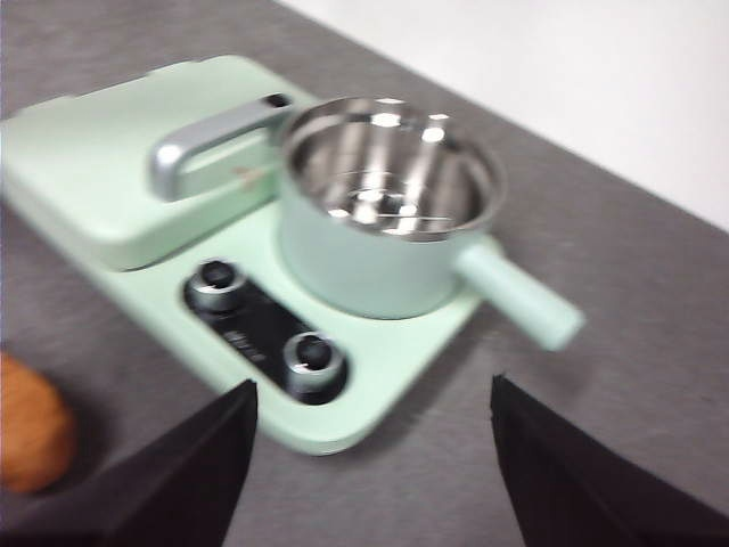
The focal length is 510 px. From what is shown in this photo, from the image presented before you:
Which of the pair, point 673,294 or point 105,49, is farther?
point 105,49

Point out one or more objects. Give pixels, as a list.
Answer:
- small steamer [382, 218]

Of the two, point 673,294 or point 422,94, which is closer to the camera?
point 673,294

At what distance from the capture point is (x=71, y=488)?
311 mm

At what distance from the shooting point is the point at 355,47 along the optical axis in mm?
805

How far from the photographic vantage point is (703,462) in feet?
1.326

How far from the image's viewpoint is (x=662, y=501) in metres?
0.072

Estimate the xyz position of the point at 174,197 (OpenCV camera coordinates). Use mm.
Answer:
(-138, -51, 357)

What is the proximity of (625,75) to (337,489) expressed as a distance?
59.0 centimetres

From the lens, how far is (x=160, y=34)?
2.312 feet

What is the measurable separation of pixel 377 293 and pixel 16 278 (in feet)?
0.930

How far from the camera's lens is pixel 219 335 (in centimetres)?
33.1

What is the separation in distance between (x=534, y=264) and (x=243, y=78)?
0.342 meters

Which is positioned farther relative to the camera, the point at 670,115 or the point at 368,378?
the point at 670,115

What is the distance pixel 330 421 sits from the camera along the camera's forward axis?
0.308m

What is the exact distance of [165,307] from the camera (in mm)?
339

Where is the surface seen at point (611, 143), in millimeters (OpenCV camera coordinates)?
(314, -171, 684)

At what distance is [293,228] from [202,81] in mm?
218
